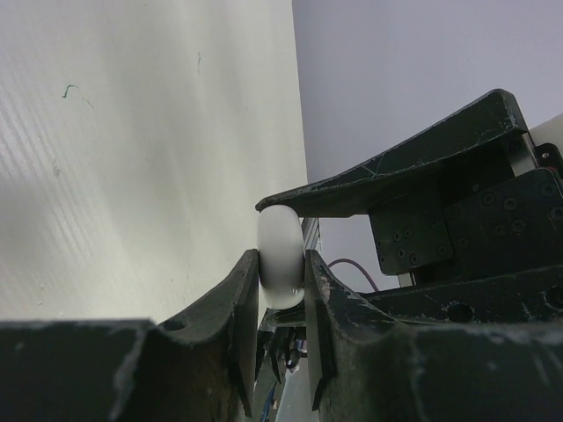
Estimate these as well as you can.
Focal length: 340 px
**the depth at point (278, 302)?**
0.14 metres

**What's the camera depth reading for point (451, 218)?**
0.17 metres

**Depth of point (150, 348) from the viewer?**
0.03 metres

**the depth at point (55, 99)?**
0.15 metres

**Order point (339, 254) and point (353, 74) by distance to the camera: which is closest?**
point (353, 74)

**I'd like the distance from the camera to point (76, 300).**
0.16 metres

